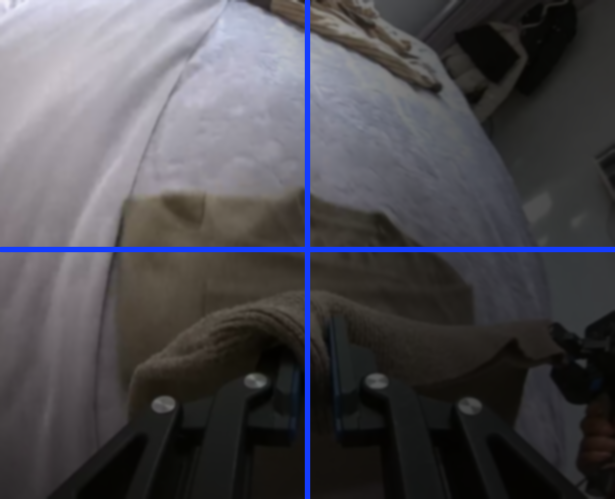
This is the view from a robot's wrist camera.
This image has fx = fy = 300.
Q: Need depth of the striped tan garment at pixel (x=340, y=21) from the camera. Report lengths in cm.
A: 64.4 cm
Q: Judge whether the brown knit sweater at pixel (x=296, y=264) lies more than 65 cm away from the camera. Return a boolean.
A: false
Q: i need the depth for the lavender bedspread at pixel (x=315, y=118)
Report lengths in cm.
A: 44.0 cm
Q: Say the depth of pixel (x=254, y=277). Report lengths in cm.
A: 28.4 cm
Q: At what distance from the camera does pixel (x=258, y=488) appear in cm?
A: 19.0 cm
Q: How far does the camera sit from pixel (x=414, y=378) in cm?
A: 13.0 cm
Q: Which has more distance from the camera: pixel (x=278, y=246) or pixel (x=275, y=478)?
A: pixel (x=278, y=246)
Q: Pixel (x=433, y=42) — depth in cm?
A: 134.2 cm
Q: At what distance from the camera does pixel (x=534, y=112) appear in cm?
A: 127.0 cm
